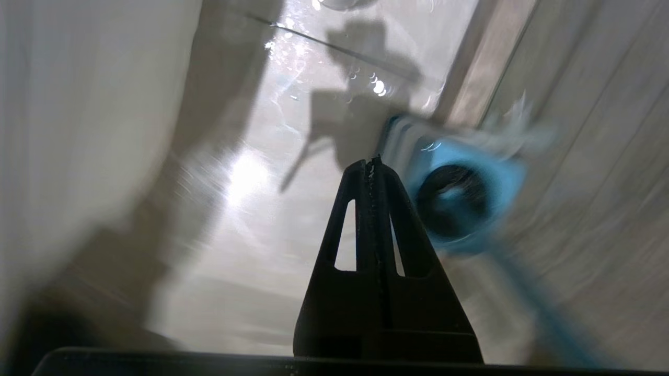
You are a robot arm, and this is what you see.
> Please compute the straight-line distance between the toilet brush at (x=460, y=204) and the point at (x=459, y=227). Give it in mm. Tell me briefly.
I get 23 millimetres.
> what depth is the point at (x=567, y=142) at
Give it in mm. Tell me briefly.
The camera is 449 millimetres from the point at (x=567, y=142).
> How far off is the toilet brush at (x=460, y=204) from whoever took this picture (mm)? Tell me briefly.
Roughly 301 millimetres.
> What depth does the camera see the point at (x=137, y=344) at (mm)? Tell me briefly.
Around 542 millimetres.
